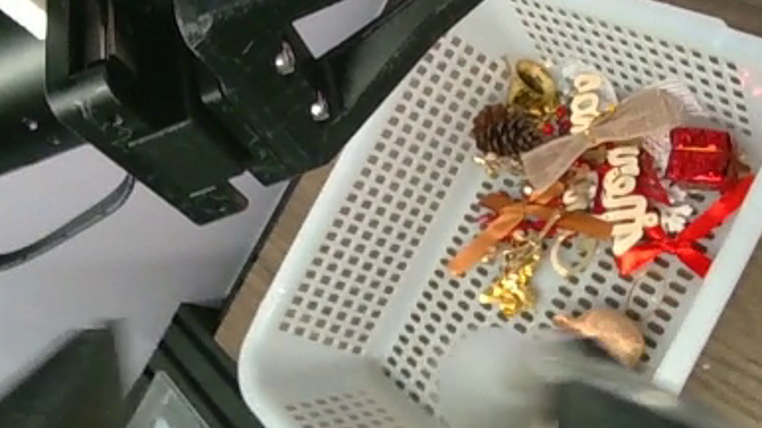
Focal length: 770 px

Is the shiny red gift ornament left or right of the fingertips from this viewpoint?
right

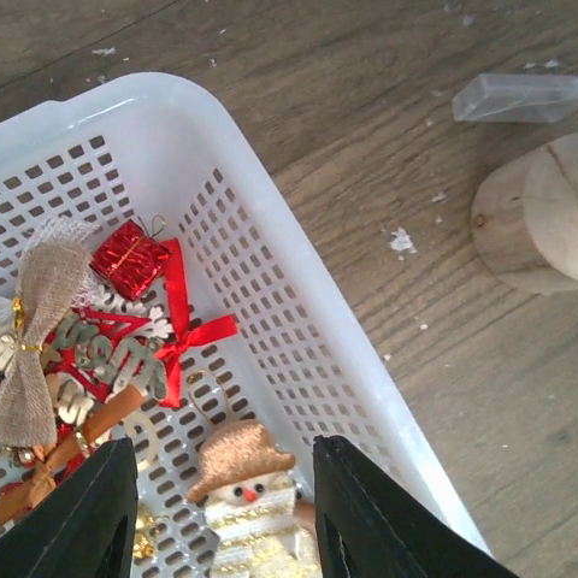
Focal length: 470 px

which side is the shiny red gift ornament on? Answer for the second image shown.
left

